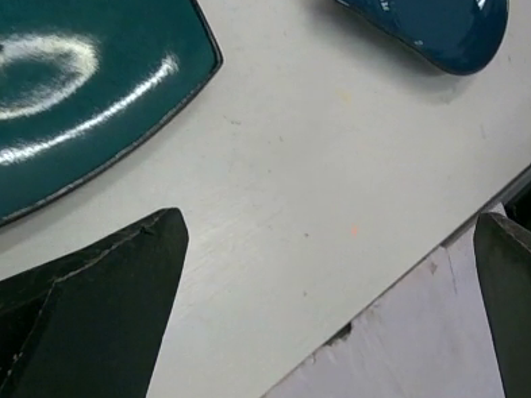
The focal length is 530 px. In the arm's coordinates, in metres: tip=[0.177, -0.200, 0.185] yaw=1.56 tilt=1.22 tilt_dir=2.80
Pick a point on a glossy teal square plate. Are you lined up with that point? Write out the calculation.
Glossy teal square plate: at (69, 42)
Where the gripper would land, going straight down: (123, 244)
Gap right in the image ≈ -0.040 m
Gap up in the image ≈ 0.093 m
Image right, in the arm's axes = (cos(yaw), sin(yaw)) = (cos(1.56), sin(1.56)) = (0.011, 1.000)
Image up, in the arm's axes = (-sin(yaw), cos(yaw)) = (-1.000, 0.011)
Move = gap right * image right + gap up * image up = -0.040 * (0.011, 1.000) + 0.093 * (-1.000, 0.011) = (-0.093, -0.039) m
Goal = tip + move = (0.177, -0.200) + (-0.093, -0.039) = (0.084, -0.239) m
Distance to move = sqrt((-0.093)^2 + (-0.039)^2) = 0.101 m
Lined up (within 0.02 m)? 0.101 >= 0.02, so no
